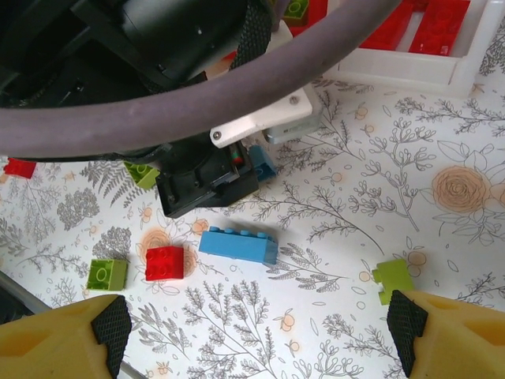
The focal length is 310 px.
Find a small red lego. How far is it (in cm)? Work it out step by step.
Position in the image: (166, 260)
Opposite edges: (147, 263), (183, 263)
Apparent span = 183 − 147 = 36 px
Actual span ≈ 3.5 cm
Distance from the camera = focal length × actual span / apparent span = 310 × 3.5 / 36 = 30.1 cm
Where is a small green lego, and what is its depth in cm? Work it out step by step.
Position in the image: (391, 272)
Opposite edges: (383, 284), (410, 275)
Apparent span = √((410 − 383)² + (284 − 275)²) = 28 px
Actual span ≈ 1.9 cm
Distance from the camera = focal length × actual span / apparent span = 310 × 1.9 / 28 = 21.0 cm
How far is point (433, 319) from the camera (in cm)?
7.2
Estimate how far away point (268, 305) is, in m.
0.27
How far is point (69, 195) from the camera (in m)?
0.41
